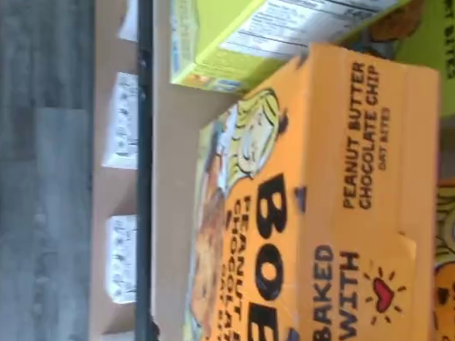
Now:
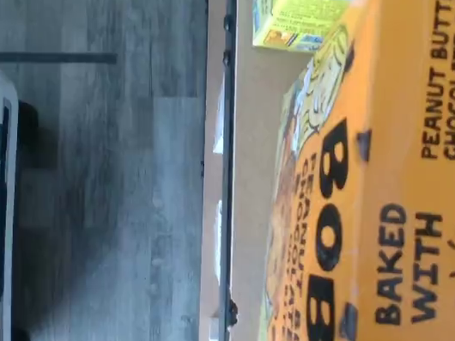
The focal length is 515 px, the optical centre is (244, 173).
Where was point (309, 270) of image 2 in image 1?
[249, 298]
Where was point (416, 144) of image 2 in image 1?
[339, 197]
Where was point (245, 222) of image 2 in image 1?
[166, 249]
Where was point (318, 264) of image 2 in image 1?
[258, 294]
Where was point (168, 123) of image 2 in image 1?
[52, 134]
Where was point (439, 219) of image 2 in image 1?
[357, 256]
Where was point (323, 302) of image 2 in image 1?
[265, 327]
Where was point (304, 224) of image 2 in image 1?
[240, 257]
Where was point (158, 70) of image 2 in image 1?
[40, 79]
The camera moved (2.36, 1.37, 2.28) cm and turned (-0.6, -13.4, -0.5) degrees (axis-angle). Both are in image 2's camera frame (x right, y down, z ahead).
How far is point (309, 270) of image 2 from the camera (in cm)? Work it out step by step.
Match in image 1: (249, 298)
Lens distortion: small
With the camera's turn undone = (249, 298) rotated by (0.6, 13.4, 0.5) degrees = (371, 297)
Shift in x = 371 - 309 = 62 px
Pixels from centre = 371 - 244 = 127 px
Depth = (focal length * move right - pixels from centre * move ahead) / shift = (515 * 2.36 - 127 * 2.28) / 62 = (1215.4 - 289.56) / 62 = 925.84 / 62 = 14.9 cm
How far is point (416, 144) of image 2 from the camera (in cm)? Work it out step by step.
Match in image 1: (339, 197)
Lens distortion: small
With the camera's turn undone = (339, 197) rotated by (0.6, 13.4, 0.5) degrees = (471, 195)
Shift in x = 471 - 416 = 55 px
Pixels from centre = 471 - 244 = 227 px
Depth = (focal length * move right - pixels from centre * move ahead) / shift = (515 * 2.36 - 227 * 2.28) / 55 = (1215.4 - 517.56) / 55 = 697.84 / 55 = 12.7 cm
